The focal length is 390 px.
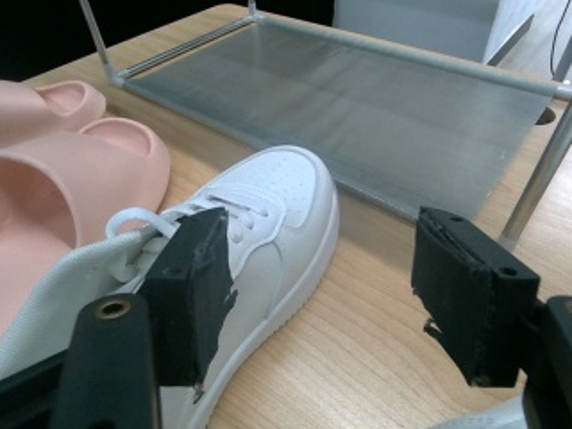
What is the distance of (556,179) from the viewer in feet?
1.05

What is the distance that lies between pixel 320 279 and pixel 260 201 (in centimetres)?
7.2

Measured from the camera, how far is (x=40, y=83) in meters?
0.51

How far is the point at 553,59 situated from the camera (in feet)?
5.85

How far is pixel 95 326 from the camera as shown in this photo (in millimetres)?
62

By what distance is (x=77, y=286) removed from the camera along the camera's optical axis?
0.544 feet

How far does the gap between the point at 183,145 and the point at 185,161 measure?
2.7 cm

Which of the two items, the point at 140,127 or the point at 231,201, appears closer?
the point at 231,201

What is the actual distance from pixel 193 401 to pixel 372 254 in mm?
153

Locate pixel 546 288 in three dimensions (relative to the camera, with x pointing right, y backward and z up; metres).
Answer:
(0.170, -0.251, -0.048)

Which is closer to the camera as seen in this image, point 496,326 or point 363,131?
point 496,326

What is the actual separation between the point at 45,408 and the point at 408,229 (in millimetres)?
267

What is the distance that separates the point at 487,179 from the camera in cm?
32.5

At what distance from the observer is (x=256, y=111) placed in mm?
422

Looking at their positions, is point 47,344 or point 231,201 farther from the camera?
point 231,201

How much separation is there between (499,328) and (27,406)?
0.08 m

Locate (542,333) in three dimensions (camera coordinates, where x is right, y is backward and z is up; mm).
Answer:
(45, -67, -21)

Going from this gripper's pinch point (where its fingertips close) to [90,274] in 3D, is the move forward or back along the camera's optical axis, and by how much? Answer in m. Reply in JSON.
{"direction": "forward", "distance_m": 0.056}

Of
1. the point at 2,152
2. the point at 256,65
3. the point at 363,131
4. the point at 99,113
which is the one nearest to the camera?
the point at 2,152

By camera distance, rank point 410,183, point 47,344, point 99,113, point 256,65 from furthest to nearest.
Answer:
1. point 256,65
2. point 99,113
3. point 410,183
4. point 47,344

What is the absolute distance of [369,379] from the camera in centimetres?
21.8

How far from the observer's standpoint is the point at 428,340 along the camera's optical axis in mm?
232

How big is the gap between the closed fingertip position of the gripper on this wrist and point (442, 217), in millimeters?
34

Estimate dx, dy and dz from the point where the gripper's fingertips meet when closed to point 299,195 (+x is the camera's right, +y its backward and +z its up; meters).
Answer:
(-0.001, -0.131, 0.018)

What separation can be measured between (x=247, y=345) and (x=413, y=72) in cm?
38.7

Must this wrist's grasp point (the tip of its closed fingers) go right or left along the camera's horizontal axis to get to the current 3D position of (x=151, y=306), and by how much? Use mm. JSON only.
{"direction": "left", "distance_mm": 35}

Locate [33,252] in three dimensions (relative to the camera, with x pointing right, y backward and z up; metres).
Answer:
(-0.196, -0.301, -0.030)
